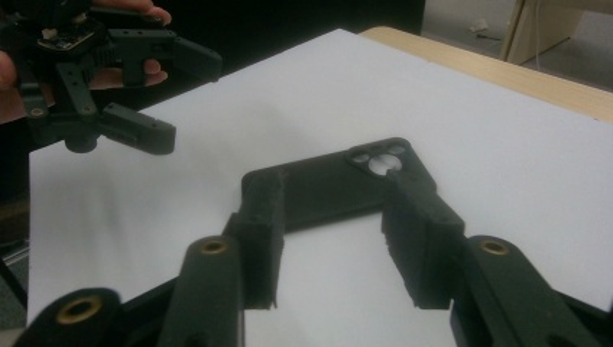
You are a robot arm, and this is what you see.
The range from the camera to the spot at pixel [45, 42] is 18.9 centimeters.
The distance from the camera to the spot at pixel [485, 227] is 23.5 centimeters.
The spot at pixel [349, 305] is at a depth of 20.7 centimeters.
